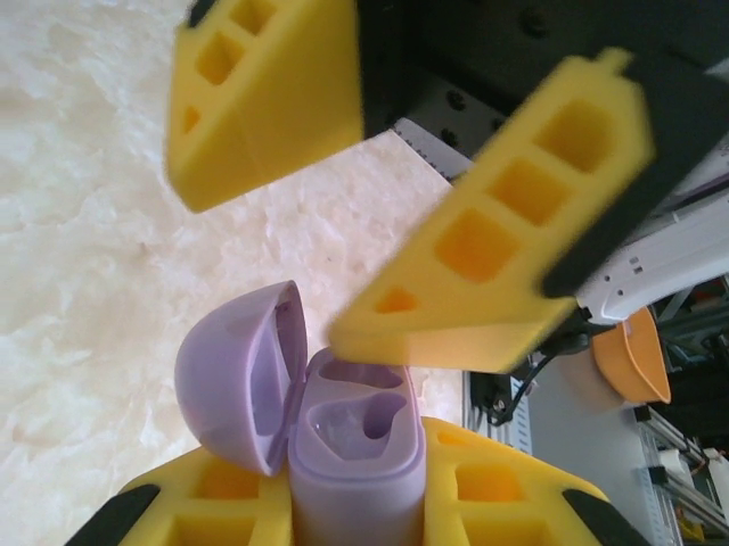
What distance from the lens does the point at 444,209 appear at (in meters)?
0.07

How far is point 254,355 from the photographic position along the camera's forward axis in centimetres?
6.1

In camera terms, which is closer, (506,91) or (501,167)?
(501,167)

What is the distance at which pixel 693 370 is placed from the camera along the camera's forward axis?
9.426ft

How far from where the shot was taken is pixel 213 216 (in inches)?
14.51

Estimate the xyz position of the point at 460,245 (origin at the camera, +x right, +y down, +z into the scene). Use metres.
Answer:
(0.017, -0.005, 0.075)

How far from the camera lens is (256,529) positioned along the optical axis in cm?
5.4

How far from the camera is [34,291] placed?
0.26 meters

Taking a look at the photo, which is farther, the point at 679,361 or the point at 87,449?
the point at 679,361

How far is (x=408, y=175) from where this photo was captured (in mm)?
617

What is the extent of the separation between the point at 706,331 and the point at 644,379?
2.73 metres

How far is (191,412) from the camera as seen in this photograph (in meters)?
0.06

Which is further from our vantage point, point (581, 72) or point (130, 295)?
point (130, 295)

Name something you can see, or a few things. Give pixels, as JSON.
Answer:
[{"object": "open purple charging case", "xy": [355, 454]}]

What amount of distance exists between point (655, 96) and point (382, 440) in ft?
0.22

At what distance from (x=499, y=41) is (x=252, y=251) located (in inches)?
12.00

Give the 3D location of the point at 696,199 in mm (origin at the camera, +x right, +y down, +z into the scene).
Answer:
(301, -69, 393)

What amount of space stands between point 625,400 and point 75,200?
92.2cm
